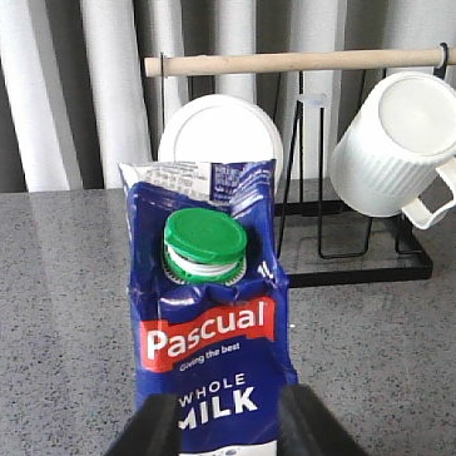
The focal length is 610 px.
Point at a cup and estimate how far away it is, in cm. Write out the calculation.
Location: (402, 140)
Edges: (374, 216), (454, 91)
Span in pixels = √((454 - 374)² + (216 - 91)²) = 148 px
Actual span ≈ 11.1 cm
Distance from the camera = focal length · actual span / span in pixels = 610 · 11.1 / 148 = 45.8 cm
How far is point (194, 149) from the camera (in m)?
0.414
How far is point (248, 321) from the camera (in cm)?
22.7
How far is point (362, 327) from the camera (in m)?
0.472
